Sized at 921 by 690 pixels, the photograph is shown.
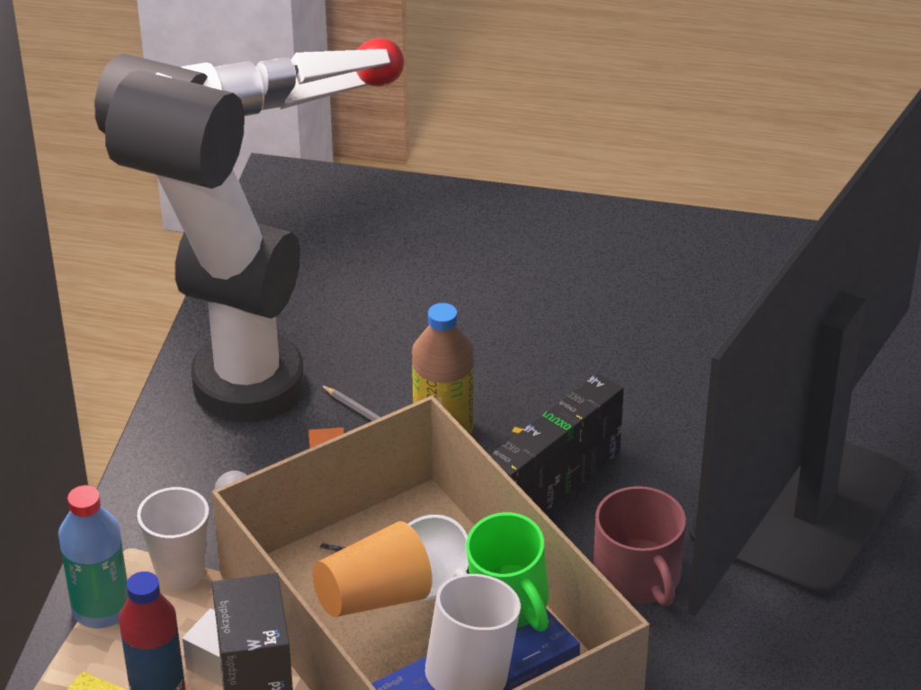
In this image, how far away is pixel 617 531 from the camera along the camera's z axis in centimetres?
234.5

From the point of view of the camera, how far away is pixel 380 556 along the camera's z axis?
2154mm

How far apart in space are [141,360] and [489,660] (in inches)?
69.80

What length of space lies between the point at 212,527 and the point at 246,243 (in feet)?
0.995

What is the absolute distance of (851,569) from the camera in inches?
91.77

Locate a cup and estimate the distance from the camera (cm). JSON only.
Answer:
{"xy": [374, 572], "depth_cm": 214.7}

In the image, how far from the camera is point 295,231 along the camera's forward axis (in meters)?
2.760

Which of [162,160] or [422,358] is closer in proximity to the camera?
[162,160]

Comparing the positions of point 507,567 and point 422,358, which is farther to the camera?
point 422,358

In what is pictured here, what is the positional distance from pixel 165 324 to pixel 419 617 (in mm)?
1620

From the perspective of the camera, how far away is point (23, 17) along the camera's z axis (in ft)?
14.810

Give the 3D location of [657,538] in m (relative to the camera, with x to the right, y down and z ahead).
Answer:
(0.205, 0.202, 2.350)

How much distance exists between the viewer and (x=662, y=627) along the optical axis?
89.42 inches

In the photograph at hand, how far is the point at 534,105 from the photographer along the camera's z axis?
427.8cm

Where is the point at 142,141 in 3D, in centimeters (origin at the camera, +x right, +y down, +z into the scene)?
(-30.5, -19.6, 216.5)

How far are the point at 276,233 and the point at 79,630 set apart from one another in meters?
0.466

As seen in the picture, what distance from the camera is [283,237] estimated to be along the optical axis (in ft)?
7.857

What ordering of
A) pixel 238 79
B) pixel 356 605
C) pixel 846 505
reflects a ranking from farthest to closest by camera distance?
pixel 238 79, pixel 846 505, pixel 356 605
